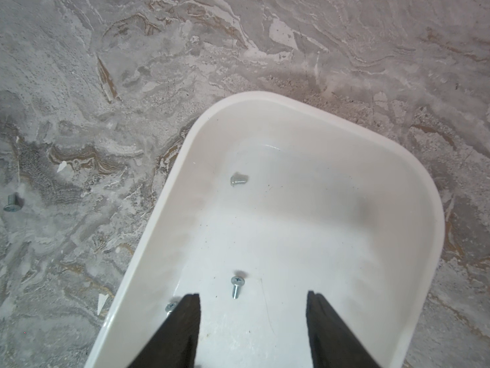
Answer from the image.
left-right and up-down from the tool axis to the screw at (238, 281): Left: 16 millimeters and down: 73 millimeters.
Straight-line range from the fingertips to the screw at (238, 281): 104 millimeters.
